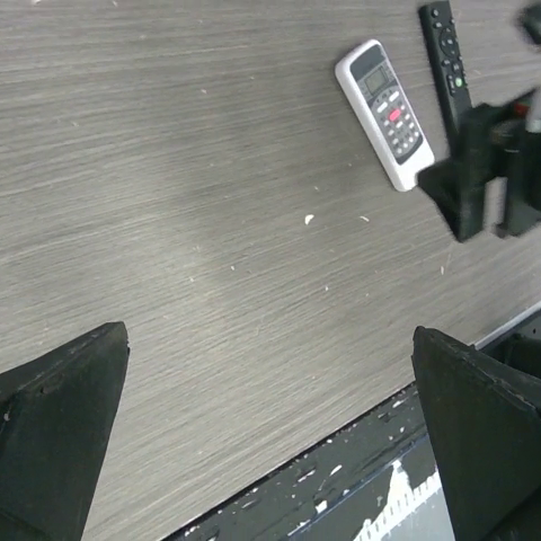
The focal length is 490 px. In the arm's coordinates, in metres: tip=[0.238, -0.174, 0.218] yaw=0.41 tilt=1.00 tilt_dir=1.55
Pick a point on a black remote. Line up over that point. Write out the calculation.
Black remote: at (437, 27)
Spot straight below the gripper: (98, 298)
Offset right in the picture ≈ 0.315 m
Offset up in the picture ≈ 0.259 m
Picture right, in the arm's axes = (cos(yaw), sin(yaw)) = (cos(0.41), sin(0.41)) = (0.917, 0.399)
Picture up, in the arm's axes = (-sin(yaw), cos(yaw)) = (-0.399, 0.917)
Move = offset right × picture right + offset up × picture up = 0.315 × (0.917, 0.399) + 0.259 × (-0.399, 0.917) = (0.186, 0.363) m
New position = tip + move = (0.238, -0.174) + (0.186, 0.363) = (0.424, 0.189) m
Distance to move = √(0.186² + 0.363²) = 0.408 m
Lined up already (within 0.02 m)? 0.408 ≥ 0.02, so no
